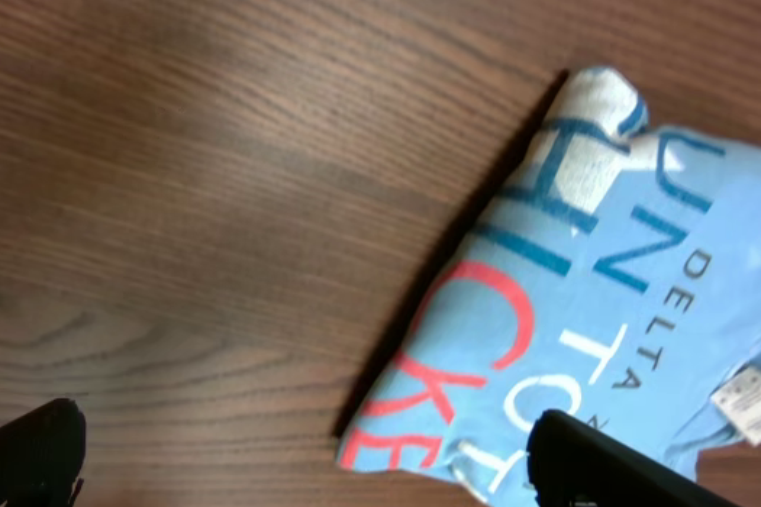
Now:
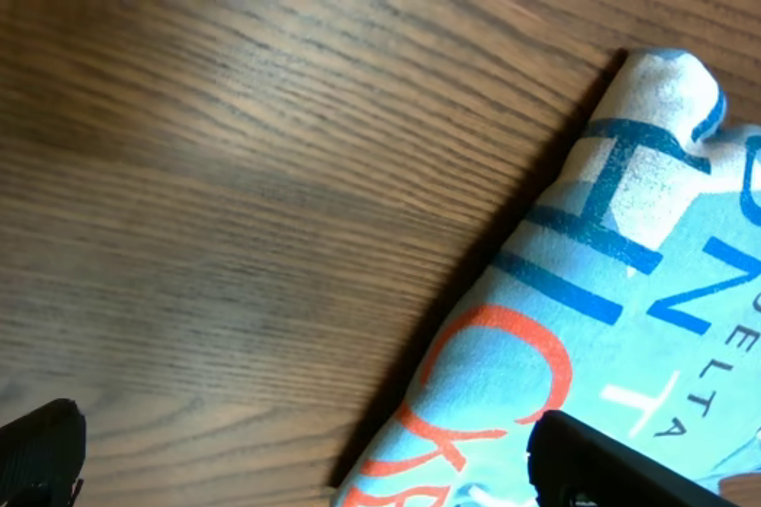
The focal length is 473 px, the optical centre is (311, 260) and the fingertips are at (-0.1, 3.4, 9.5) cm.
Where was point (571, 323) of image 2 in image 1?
[530, 274]
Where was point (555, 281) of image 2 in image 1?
[515, 238]
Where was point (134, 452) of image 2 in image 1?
[173, 384]
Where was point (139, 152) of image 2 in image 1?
[198, 131]
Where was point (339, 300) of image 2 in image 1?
[346, 261]
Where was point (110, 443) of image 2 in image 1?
[153, 374]
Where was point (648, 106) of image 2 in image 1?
[581, 106]
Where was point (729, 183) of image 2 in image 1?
[645, 162]
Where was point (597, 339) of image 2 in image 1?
[553, 289]
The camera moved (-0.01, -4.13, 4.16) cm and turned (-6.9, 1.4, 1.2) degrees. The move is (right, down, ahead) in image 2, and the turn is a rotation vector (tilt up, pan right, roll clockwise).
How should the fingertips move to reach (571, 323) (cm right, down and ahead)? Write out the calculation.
In image 1: (530, 274)
Lens distortion: small
With the camera's turn undone = (530, 274) rotated by (6.9, -1.4, -1.2) degrees = (517, 213)
Disparity in y = 213 - 323 = -110 px
Pixels from centre = 213 - 260 = -47 px
Depth = (focal length * move down - pixels from centre * move ahead) / disparity = (473 * (-4.13) - (-47) * 4.16) / (-110) = (-1953.49 - (-195.52)) / (-110) = -1757.97 / (-110) = 16.0 cm
Right of the camera = (x - centre x) * depth / focal length = (571 - 311) * 16.0 / 473 = 8.8 cm
Down from the camera = (y - centre y) * depth / focal length = (323 - 260) * 16.0 / 473 = 2.1 cm
From the fingertips = (right, down, depth) - fingertips = (8.8, 2.1, 16.0) - (-0.1, 3.4, 9.5) = (8.9, -1.3, 6.5) cm
Between the fingers? no
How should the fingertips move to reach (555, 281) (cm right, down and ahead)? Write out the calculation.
In image 1: (515, 238)
Lens distortion: small
With the camera's turn undone = (515, 238) rotated by (6.9, -1.4, -1.2) degrees = (503, 177)
Disparity in y = 177 - 281 = -104 px
Pixels from centre = 177 - 260 = -83 px
Depth = (focal length * move down - pixels from centre * move ahead) / disparity = (473 * (-4.13) - (-83) * 4.16) / (-104) = (-1953.49 - (-345.28)) / (-104) = -1608.21 / (-104) = 15.5 cm
Right of the camera = (x - centre x) * depth / focal length = (555 - 311) * 15.5 / 473 = 8.0 cm
Down from the camera = (y - centre y) * depth / focal length = (281 - 260) * 15.5 / 473 = 0.7 cm
From the fingertips = (right, down, depth) - fingertips = (8.0, 0.7, 15.5) - (-0.1, 3.4, 9.5) = (8.1, -2.7, 6.0) cm
Between the fingers? no
